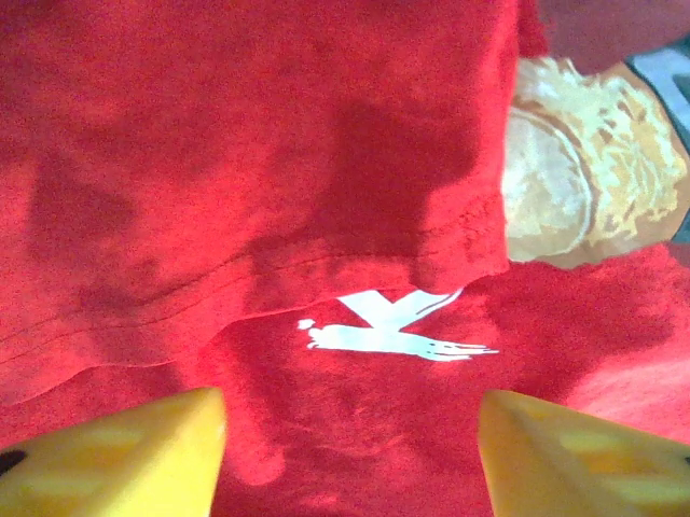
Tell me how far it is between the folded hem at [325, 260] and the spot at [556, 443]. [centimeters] Best guess: 7.5 centimeters.
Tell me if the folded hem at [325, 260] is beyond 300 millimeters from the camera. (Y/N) N
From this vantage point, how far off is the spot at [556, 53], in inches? 4.1 inches, roughly.
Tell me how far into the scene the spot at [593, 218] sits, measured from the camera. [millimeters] 119 millimeters, roughly.
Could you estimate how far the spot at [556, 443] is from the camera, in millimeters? 67 millimeters from the camera.
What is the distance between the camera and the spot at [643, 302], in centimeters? Close to 12.9 centimeters.
